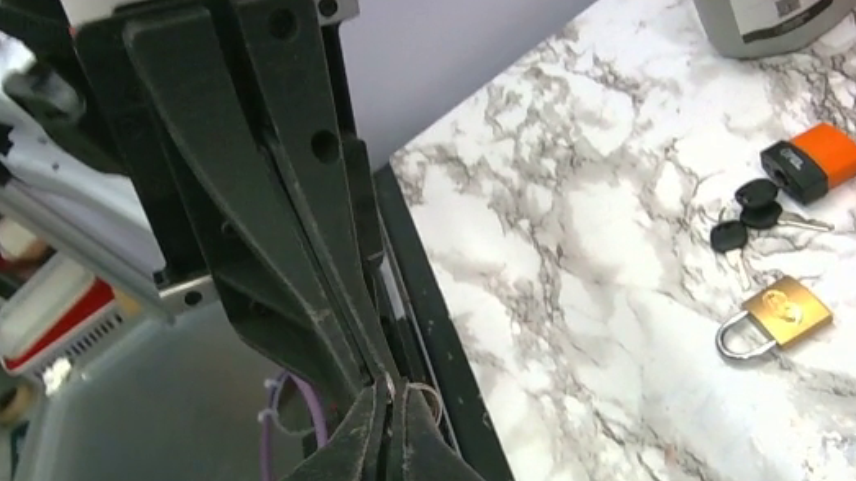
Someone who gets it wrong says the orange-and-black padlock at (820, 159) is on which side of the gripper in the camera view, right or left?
left
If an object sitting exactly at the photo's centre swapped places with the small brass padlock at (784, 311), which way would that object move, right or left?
right
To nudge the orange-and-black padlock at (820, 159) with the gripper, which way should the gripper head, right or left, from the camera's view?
right
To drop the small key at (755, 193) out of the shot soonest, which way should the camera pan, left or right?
left
